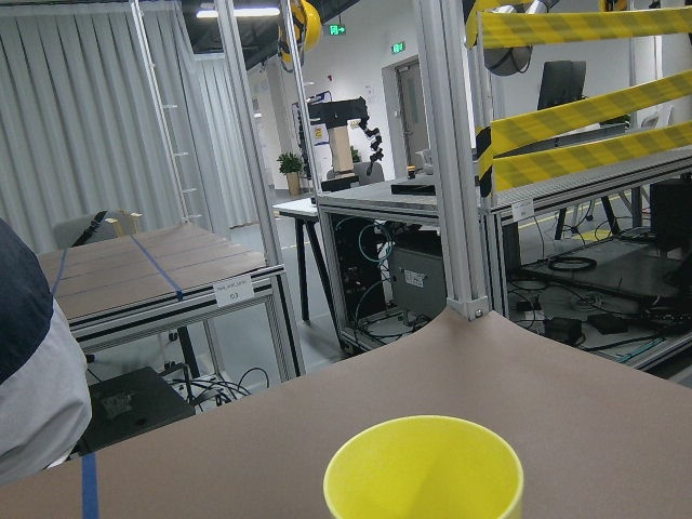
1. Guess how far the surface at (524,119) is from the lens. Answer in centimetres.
It's roughly 142.7 cm from the lens.
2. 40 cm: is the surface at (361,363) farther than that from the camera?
Yes
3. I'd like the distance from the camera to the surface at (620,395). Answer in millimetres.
Estimated at 381 mm.
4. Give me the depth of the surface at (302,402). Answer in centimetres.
Approximately 44.5 cm.
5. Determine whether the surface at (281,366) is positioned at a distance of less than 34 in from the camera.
No
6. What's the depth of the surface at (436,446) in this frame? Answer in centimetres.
About 23.7 cm from the camera.
